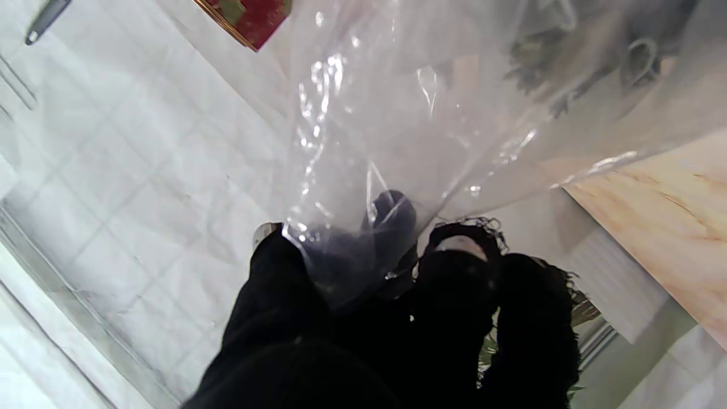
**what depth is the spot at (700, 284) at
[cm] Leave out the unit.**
35.9

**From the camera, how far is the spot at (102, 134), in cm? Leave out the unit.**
47.2

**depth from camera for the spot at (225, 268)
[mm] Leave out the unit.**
473

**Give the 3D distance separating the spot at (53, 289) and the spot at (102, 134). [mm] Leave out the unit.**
257

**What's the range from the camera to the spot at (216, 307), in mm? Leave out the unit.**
475

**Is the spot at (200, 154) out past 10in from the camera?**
Yes

